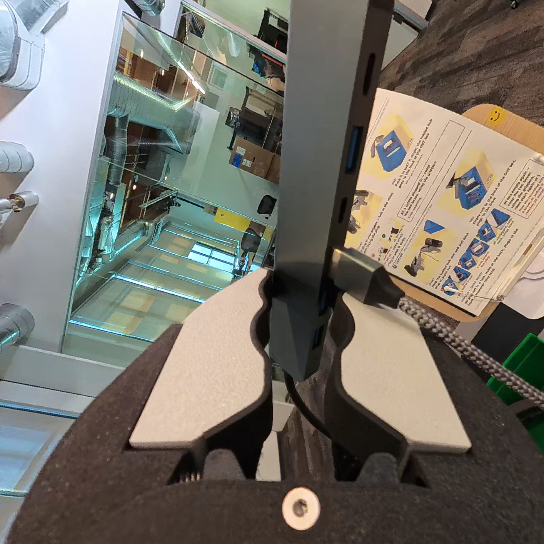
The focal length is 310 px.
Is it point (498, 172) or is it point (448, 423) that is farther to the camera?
point (498, 172)

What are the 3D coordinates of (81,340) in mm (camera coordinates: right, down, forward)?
(-1884, 724, 3384)

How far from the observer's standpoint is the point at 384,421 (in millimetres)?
62

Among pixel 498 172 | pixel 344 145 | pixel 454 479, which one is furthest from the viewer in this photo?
pixel 498 172

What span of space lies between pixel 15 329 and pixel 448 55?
4.453m

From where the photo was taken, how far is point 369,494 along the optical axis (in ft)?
0.155

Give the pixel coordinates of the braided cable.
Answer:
(495, 365)

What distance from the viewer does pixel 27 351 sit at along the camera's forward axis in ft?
9.848

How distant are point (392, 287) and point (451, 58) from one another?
3.545 m

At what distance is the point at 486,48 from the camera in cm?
222.9

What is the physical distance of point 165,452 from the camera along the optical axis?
61 millimetres

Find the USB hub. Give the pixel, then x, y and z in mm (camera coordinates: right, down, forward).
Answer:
(329, 146), at (19, -37, 93)

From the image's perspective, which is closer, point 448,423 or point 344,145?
point 448,423

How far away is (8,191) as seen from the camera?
8.730 feet

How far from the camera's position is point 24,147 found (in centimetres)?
252.9

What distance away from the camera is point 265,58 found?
4298 millimetres

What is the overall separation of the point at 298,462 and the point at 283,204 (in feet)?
10.938

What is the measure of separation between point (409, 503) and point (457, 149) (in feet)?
1.949

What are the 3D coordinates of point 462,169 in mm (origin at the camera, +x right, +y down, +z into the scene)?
(331, -172, 504)
